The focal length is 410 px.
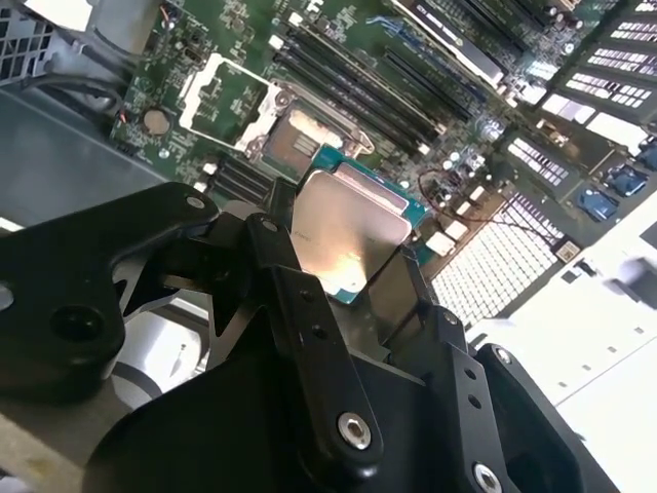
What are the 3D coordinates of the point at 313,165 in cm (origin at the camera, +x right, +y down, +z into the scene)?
(-0.5, -2.6, 13.3)

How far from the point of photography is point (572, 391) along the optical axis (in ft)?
1.866

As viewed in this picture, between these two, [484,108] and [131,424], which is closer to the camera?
[131,424]

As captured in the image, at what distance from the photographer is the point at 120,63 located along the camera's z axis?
0.330 m

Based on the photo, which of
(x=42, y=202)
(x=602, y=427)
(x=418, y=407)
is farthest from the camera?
(x=602, y=427)

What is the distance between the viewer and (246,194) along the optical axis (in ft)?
1.216

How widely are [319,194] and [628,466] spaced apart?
816mm

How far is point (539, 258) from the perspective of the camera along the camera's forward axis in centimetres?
27.6

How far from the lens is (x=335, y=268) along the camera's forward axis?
153 millimetres

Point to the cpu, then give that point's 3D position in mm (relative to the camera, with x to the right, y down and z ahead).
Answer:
(343, 231), at (6, -5, 144)

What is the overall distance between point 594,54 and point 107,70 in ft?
1.268

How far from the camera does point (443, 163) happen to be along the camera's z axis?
0.354 meters

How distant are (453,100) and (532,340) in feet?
1.111

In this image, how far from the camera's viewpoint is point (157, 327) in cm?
42.5

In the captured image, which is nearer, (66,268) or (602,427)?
(66,268)

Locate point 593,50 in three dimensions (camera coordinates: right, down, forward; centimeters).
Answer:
(20.4, -14.9, 30.8)

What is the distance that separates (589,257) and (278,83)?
251mm

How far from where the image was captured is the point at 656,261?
43.9cm
